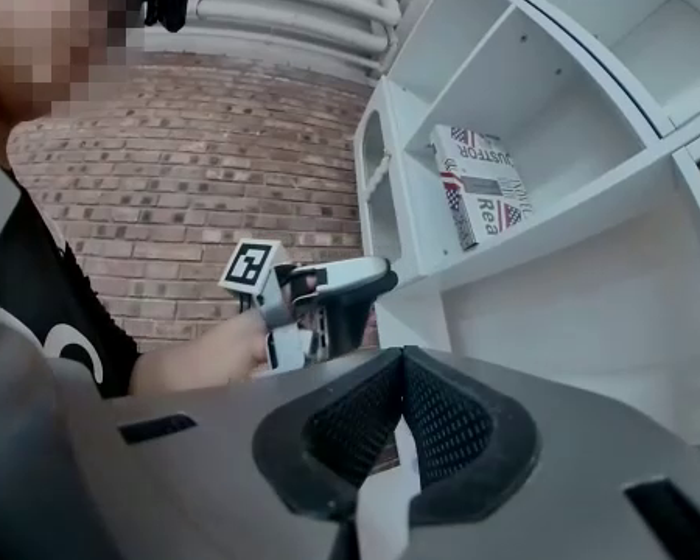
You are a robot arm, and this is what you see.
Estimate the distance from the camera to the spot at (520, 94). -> 299 millimetres.
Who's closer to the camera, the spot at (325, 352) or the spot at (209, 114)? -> The spot at (325, 352).
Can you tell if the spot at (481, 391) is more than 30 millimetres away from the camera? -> Yes.
